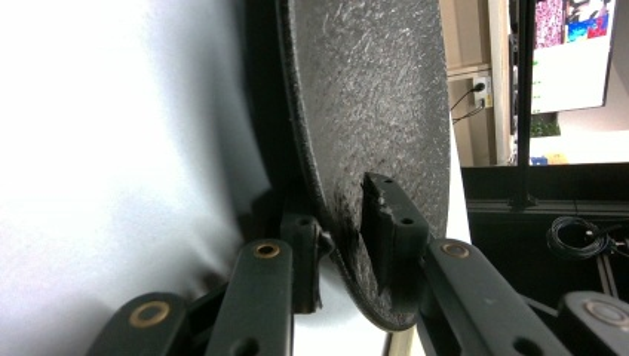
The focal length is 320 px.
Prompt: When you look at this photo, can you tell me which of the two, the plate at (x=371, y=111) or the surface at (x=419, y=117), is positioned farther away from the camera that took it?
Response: The surface at (x=419, y=117)

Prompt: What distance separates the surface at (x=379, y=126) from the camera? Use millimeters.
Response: Approximately 160 millimeters

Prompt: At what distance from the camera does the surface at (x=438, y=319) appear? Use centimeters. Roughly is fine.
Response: Approximately 7 centimeters

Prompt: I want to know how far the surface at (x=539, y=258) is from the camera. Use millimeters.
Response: Approximately 1034 millimeters

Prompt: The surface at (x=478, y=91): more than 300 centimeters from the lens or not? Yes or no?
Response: No

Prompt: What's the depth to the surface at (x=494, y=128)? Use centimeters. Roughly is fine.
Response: Approximately 121 centimeters

